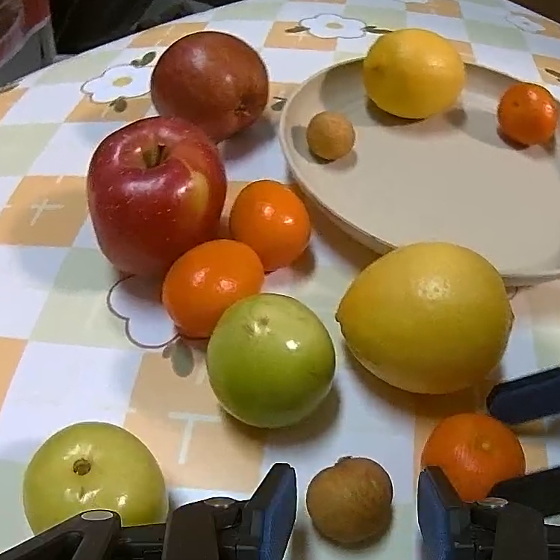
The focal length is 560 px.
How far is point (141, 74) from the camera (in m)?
0.339
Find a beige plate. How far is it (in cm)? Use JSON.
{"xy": [476, 201], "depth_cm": 28.7}
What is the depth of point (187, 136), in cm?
21.1
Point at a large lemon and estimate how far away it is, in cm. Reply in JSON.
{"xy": [424, 316], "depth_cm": 18.3}
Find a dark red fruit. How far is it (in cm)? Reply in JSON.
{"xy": [209, 83], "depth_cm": 25.5}
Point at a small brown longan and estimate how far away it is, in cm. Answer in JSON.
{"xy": [349, 499], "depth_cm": 16.9}
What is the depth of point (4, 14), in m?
0.806
